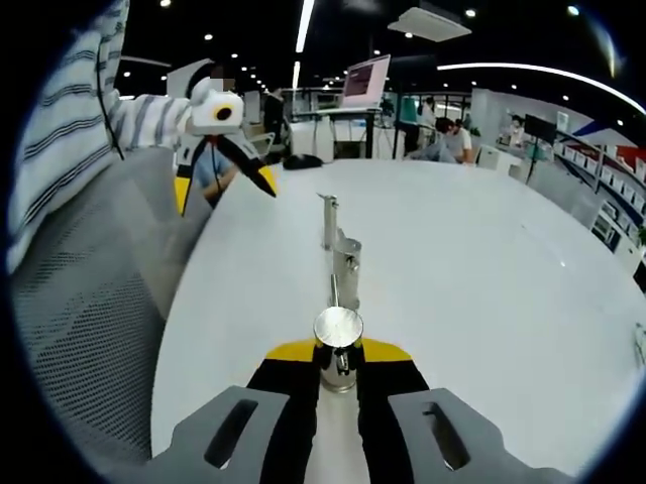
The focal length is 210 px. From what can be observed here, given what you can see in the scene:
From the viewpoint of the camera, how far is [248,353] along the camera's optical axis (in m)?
0.14

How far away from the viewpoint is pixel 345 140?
1.91 m

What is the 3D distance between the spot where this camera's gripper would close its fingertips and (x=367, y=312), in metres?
0.06

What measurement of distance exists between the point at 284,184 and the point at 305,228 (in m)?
0.21

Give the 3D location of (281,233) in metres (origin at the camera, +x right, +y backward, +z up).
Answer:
(-0.070, -0.281, 0.017)

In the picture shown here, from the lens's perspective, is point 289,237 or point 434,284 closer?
point 434,284

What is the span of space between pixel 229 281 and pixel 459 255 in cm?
27.5

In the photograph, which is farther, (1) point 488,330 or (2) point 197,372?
(1) point 488,330

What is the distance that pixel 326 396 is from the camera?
11.6cm

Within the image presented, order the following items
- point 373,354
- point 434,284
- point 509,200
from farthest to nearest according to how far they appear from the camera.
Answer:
point 509,200 → point 434,284 → point 373,354

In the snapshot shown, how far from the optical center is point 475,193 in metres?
0.46

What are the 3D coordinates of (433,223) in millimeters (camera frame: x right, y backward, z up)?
(157, -310, 36)

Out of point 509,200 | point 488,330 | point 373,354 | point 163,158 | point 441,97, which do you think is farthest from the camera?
point 441,97

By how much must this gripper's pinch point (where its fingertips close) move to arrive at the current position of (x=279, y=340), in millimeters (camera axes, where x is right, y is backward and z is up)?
(-46, -27, -11)

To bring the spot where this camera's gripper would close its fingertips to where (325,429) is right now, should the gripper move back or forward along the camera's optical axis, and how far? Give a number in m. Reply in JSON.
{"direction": "back", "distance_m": 0.029}

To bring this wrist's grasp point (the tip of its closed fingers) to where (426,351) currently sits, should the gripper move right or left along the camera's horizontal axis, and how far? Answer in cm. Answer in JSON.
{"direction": "right", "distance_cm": 6.8}

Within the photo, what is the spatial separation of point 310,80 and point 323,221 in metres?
5.48

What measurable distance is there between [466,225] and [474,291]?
0.16m

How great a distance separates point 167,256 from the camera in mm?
220

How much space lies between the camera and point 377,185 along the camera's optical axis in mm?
448

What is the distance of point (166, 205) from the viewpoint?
24.3cm

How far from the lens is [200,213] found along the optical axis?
321 mm

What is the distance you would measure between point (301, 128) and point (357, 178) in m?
1.81

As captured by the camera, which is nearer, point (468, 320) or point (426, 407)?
point (426, 407)

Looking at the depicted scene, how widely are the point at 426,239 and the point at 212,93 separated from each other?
356mm

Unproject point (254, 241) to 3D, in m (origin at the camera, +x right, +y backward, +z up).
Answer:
(-0.102, -0.265, 0.006)

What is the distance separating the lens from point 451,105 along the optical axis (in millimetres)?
3841
